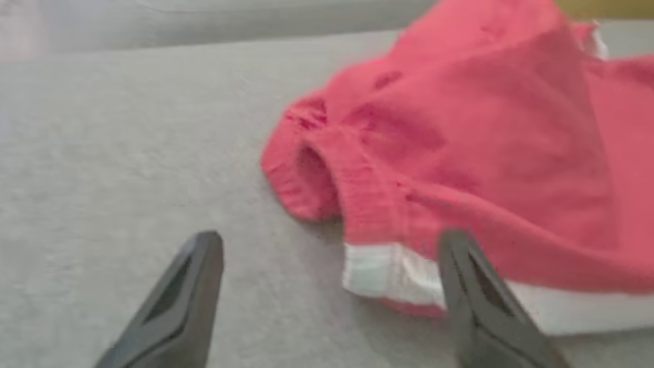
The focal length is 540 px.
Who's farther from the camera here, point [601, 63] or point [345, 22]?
point [345, 22]
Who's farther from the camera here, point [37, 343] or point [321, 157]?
point [321, 157]
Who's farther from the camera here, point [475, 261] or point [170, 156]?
point [170, 156]
